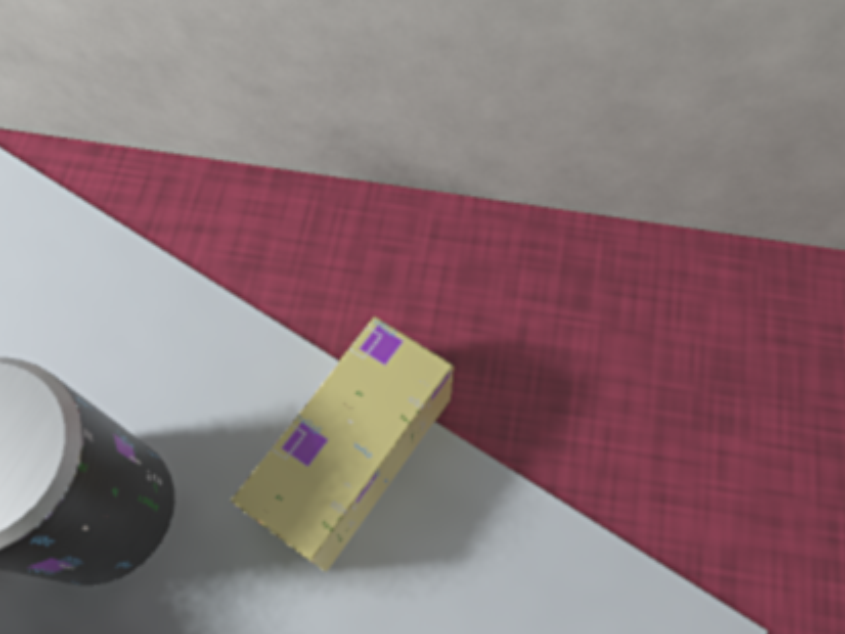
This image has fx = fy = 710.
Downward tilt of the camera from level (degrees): 64
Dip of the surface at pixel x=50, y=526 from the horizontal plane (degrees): 89
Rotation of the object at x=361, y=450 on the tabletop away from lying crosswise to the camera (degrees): 55
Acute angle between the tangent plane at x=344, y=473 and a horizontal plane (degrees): 0
